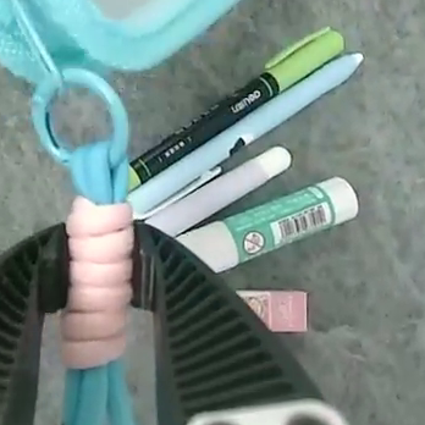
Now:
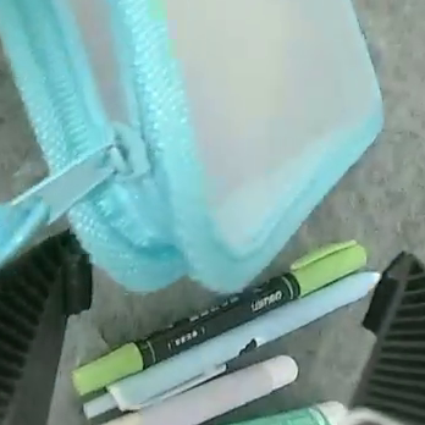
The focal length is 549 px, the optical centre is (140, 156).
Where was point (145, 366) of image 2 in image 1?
[143, 181]
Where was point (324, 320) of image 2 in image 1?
[310, 109]
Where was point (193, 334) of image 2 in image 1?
[180, 144]
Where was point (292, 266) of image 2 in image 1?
[267, 65]
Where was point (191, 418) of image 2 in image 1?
[193, 218]
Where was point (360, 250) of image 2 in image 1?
[336, 36]
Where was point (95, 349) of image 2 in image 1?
hidden
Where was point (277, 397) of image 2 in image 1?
[277, 187]
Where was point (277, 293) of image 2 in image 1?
[256, 92]
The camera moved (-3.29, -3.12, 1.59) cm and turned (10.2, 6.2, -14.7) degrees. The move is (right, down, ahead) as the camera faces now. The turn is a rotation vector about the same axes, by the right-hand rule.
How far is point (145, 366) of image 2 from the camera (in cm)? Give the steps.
Same point in image 1: (143, 181)
Lens distortion: small
Corrected for the turn = (143, 181) rotated by (-10.2, -6.2, 14.7) degrees = (64, 272)
Parallax in y = 272 − 366 = -94 px
Pixels from centre = 272 − 156 = 116 px
Depth = (focal length × move down − pixels from centre × move ahead) / parallax = (549 × (-3.12) − 116 × 1.59) / (-94) = (-1712.88 − 184.44) / (-94) = -1897.32 / (-94) = 20.2 cm
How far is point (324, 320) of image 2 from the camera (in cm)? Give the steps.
Same point in image 1: (310, 109)
Lens distortion: small
Corrected for the turn = (310, 109) rotated by (-10.2, -6.2, 14.7) degrees = (242, 242)
Parallax in x = 242 − 324 = -82 px
Pixels from centre = 242 − 140 = 102 px
Depth = (focal length × move right − pixels from centre × move ahead) / parallax = (549 × (-3.29) − 102 × 1.59) / (-82) = (-1806.21 − 162.18) / (-82) = -1968.39 / (-82) = 24.0 cm
